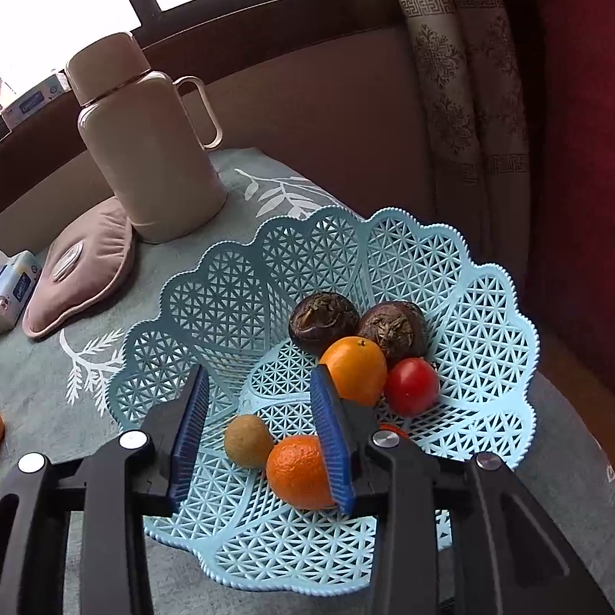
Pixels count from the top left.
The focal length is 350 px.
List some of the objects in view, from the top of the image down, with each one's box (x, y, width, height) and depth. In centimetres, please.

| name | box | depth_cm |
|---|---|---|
| beige thermos jug | [67, 33, 159, 210] | 31.0 |
| tissue box | [1, 71, 70, 59] | 44.4 |
| pink hot water bag | [23, 197, 111, 143] | 34.4 |
| light blue plastic basket | [107, 207, 432, 389] | 23.6 |
| dark brown round vegetable | [288, 292, 71, 64] | 19.8 |
| dark brown round vegetable | [357, 301, 71, 67] | 17.3 |
| orange fruit | [320, 336, 68, 71] | 15.4 |
| red tomato | [384, 358, 56, 58] | 15.1 |
| small brown round fruit | [223, 415, 52, 53] | 16.0 |
| orange fruit | [266, 435, 68, 74] | 12.9 |

